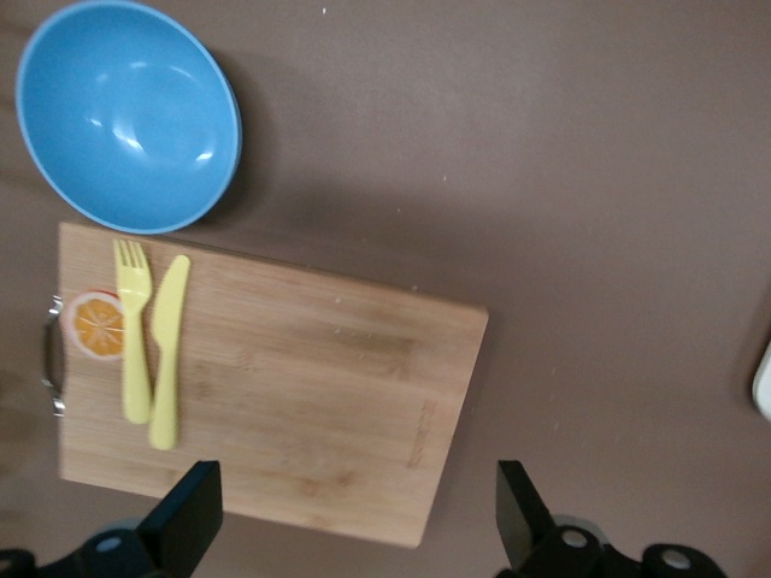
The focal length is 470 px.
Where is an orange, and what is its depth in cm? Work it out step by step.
Position in the image: (94, 312)
Edge pixels: (64, 325), (122, 325)
Span in the image = 122 - 64 = 58 px
Physical span ≈ 4.7 cm
Depth = focal length * physical span / span in the image = 470 * 4.7 / 58 = 38.1 cm
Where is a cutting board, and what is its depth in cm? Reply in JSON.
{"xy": [325, 382], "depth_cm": 37.7}
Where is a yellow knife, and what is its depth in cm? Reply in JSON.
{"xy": [166, 312], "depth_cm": 36.0}
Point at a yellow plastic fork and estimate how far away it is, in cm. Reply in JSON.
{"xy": [133, 271], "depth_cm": 34.9}
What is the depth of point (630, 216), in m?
0.346
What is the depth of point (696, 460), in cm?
40.9
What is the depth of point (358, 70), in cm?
31.9
